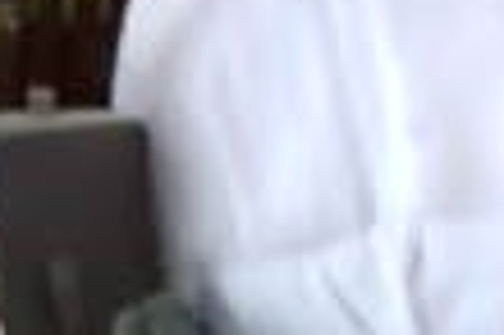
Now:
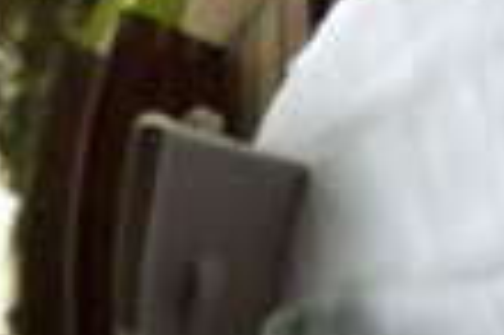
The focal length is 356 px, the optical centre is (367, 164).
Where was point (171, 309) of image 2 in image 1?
[50, 314]
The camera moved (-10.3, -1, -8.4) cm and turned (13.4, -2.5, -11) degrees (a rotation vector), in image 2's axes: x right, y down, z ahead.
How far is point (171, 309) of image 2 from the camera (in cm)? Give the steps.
Match in image 1: (50, 314)
Lens distortion: too large to triangulate
Depth ≈ 28.6 cm
